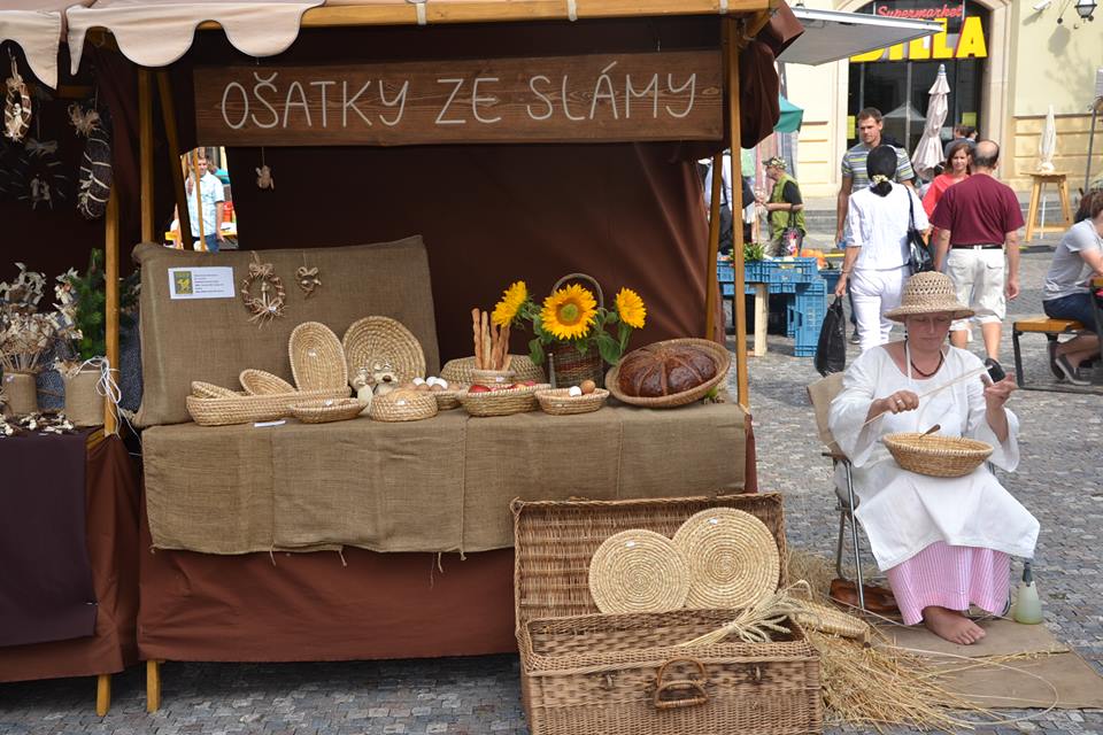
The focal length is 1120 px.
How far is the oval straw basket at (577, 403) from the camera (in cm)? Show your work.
Edge pixels: (535, 398), (608, 397)
Real span ~ 22.9 cm
Span in the image = sqrt((608 - 535)**2 + (398 - 397)**2) = 73 px
Depth = focal length * real span / span in the image = 1120 * 22.9 / 73 = 351.3 cm
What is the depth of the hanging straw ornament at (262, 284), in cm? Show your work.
Edge pixels: (251, 254), (282, 315)
Real span ~ 23.8 cm
Span in the image = sqrt((282 - 251)**2 + (315 - 254)**2) = 68 px
Depth = focal length * real span / span in the image = 1120 * 23.8 / 68 = 392.0 cm
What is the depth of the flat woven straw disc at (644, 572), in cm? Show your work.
Edge pixels: (588, 572), (689, 572)
Real span ~ 31.5 cm
Span in the image = 689 - 588 = 101 px
Depth = focal length * real span / span in the image = 1120 * 31.5 / 101 = 349.3 cm
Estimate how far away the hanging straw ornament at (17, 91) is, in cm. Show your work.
Edge pixels: (15, 54), (14, 142)
Real span ~ 26.6 cm
Span in the image = sqrt((15 - 14)**2 + (142 - 54)**2) = 88 px
Depth = focal length * real span / span in the image = 1120 * 26.6 / 88 = 338.5 cm
